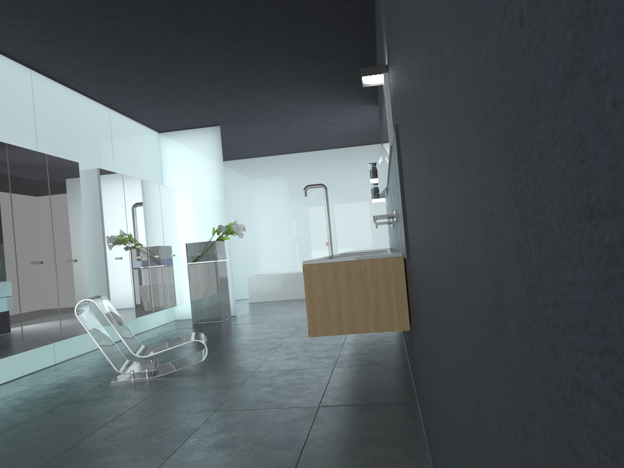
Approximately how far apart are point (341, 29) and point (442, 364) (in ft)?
18.6

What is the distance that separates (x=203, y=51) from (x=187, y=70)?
0.74 meters

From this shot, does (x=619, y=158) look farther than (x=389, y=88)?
No

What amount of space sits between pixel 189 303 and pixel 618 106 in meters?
10.8

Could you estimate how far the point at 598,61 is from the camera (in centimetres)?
36

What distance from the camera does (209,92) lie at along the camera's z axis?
28.0 feet

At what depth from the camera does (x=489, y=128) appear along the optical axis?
715 mm

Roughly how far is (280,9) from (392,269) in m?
3.49

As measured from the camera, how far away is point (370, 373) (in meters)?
4.88

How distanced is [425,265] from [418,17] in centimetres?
91

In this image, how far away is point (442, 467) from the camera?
2.11 meters

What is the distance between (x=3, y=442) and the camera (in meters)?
3.82

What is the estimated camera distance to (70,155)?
7.61 m

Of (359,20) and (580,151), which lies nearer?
(580,151)

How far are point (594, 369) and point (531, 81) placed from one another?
27 cm

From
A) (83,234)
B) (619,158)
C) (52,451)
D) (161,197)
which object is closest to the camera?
(619,158)

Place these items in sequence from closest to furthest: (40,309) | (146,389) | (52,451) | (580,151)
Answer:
(580,151) < (52,451) < (146,389) < (40,309)

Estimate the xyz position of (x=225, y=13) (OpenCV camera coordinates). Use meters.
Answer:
(-0.93, -2.51, 5.83)

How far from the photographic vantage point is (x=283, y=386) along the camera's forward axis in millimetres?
4720

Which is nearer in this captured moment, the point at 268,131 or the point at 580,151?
the point at 580,151

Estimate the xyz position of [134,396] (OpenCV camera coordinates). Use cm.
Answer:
(-158, 134, 482)

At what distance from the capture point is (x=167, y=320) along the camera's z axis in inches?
411

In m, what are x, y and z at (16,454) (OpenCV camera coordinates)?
(-1.93, 1.36, 3.53)
